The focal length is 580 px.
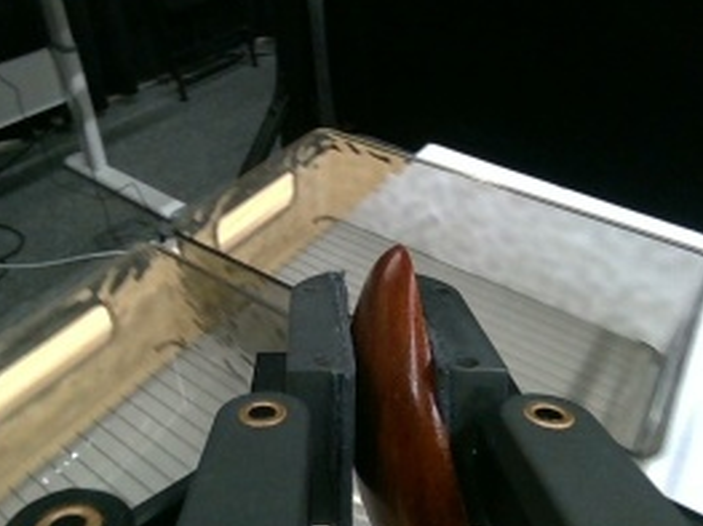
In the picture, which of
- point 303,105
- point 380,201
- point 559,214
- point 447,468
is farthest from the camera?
point 303,105

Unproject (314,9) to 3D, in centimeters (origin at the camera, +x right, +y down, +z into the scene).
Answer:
(-8.3, -54.8, 126.9)

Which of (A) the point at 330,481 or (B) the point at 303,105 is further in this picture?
(B) the point at 303,105

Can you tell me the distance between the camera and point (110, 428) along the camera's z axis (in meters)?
0.302

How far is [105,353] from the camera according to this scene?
31.1cm

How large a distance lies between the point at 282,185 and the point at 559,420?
347 millimetres

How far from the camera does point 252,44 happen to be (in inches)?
95.84

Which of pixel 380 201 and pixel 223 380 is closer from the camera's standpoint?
pixel 223 380

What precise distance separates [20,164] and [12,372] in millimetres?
1722

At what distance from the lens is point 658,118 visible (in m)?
0.841

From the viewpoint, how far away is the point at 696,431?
12.62 inches

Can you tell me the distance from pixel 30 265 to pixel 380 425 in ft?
4.999

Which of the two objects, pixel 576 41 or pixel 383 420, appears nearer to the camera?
pixel 383 420

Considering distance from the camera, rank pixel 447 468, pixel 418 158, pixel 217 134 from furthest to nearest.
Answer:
pixel 217 134 → pixel 418 158 → pixel 447 468

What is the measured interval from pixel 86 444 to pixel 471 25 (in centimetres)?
95.2

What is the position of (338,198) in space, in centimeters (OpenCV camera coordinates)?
(-1.1, -4.9, 44.8)

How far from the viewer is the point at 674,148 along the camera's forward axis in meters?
0.836

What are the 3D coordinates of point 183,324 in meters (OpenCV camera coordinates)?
(-0.103, 0.037, 0.347)

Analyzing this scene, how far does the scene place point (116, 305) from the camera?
30.5 cm

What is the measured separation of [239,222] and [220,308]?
8.0cm

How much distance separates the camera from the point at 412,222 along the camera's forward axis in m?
0.419

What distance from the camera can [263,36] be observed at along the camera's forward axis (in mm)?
2499

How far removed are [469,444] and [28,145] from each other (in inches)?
80.51
